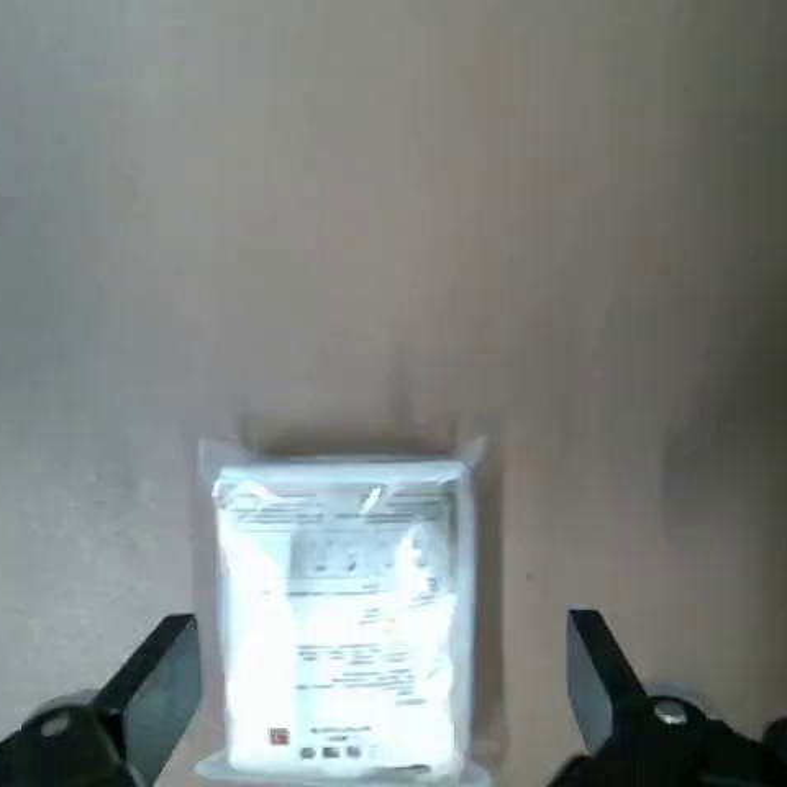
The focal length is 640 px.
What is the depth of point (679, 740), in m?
0.090
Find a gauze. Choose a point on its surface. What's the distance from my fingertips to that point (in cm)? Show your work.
Where the fingertips would meet: pixel (388, 618), depth ≈ 15.6 cm
Gauze: pixel (343, 615), depth ≈ 19.2 cm
Ahead = object depth − fingertip depth = 19.2 − 15.6 = 3.6 cm
Right of the fingertips ≈ -1.6 cm
Down from the fingertips ≈ 1.2 cm
Distance = √(ahead² + right² + down²) = √(3.6² + (-1.6)² + 1.2²) = 4.1 cm
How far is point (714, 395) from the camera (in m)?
0.194
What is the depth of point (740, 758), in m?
0.093
